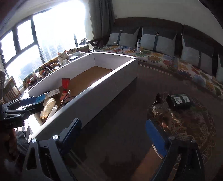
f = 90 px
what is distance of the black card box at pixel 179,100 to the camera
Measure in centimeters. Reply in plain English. From where the picture was taken, the black card box at pixel 179,100 is about 23.5 cm away.
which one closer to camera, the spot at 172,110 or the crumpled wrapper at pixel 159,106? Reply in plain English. Measured from the camera, the closer of the spot at 172,110 and the crumpled wrapper at pixel 159,106 is the crumpled wrapper at pixel 159,106.
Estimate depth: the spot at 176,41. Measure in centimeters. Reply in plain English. The spot at 176,41 is at a depth of 78.8 cm.
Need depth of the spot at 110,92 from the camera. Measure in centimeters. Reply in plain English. Looking through the camera, the spot at 110,92 is about 28.9 cm away.
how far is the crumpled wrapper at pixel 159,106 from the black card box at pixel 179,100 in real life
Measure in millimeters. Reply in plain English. Measured point to point, the black card box at pixel 179,100 and the crumpled wrapper at pixel 159,106 are 111 mm apart.
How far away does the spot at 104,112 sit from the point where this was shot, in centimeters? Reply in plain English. The spot at 104,112 sits 28.1 cm from the camera.
